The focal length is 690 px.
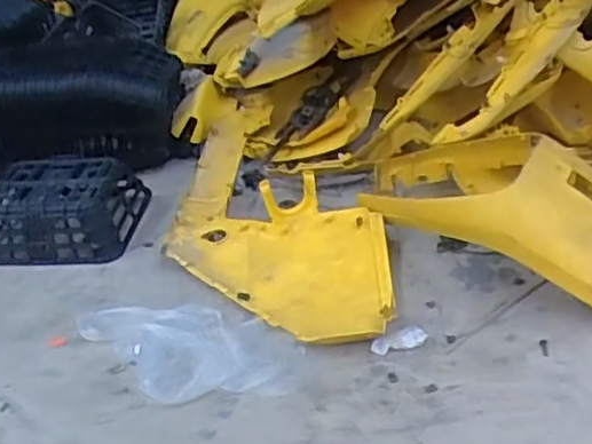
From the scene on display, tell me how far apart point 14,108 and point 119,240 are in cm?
43.6

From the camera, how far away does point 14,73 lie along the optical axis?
1.57 meters

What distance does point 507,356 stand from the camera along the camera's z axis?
102.5cm

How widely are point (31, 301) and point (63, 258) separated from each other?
119 millimetres

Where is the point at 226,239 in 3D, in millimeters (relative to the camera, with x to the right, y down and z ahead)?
(-137, 35, 1348)

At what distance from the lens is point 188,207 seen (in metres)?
1.44

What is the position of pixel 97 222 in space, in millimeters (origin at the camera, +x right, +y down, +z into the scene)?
(-392, 1, 1368)

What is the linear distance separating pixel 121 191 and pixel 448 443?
36.50 inches

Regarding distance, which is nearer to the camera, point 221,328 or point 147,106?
point 221,328

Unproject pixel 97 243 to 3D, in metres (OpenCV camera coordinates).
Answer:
(-0.392, 0.042, 1.369)

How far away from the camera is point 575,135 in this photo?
139.6 centimetres

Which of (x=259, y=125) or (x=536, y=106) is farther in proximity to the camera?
(x=259, y=125)

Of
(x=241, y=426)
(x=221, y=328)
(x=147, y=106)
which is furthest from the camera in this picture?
(x=147, y=106)

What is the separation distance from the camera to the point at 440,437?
0.93 metres

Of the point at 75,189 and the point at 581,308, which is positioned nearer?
the point at 581,308

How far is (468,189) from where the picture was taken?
1.36m

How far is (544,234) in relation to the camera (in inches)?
40.89

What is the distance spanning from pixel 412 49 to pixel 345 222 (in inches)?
20.13

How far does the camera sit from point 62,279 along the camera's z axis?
1337 mm

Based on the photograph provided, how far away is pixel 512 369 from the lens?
1.01 metres

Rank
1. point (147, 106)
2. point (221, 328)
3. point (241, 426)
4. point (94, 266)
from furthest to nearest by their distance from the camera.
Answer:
point (147, 106) > point (94, 266) > point (221, 328) > point (241, 426)

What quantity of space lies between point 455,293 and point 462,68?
1.826ft

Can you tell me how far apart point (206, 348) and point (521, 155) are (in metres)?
0.66
